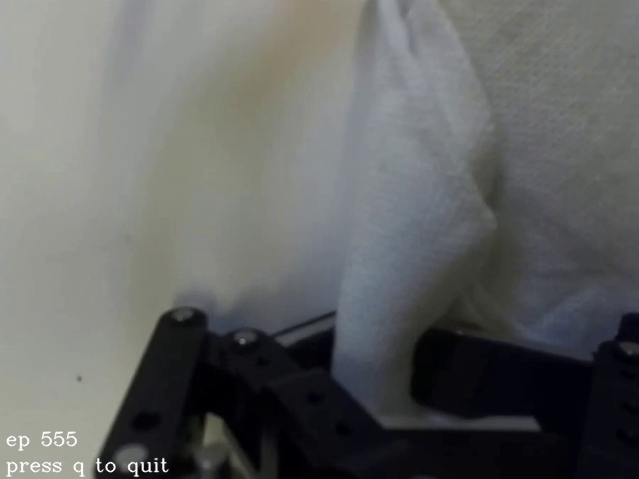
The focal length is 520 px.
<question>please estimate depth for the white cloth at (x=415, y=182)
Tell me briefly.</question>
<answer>Around 12.9 centimeters.</answer>
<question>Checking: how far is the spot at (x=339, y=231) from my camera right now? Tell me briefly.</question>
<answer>14.0 centimeters, roughly.</answer>
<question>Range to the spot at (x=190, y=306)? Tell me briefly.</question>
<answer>Estimated at 13.5 centimeters.</answer>
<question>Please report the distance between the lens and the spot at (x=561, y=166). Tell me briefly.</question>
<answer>Depth: 13.8 centimeters.</answer>
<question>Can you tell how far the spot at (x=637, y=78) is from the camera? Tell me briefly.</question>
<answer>Its depth is about 13.4 centimeters.</answer>
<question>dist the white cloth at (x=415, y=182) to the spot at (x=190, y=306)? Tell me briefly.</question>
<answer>6.6 centimeters</answer>
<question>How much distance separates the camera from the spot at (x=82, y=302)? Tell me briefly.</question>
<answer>The camera is 14.1 centimeters from the spot at (x=82, y=302).</answer>
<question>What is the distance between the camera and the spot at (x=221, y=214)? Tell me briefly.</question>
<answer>About 13.7 centimeters from the camera.</answer>
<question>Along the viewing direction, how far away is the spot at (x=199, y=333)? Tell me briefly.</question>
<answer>Close to 12.4 centimeters.</answer>
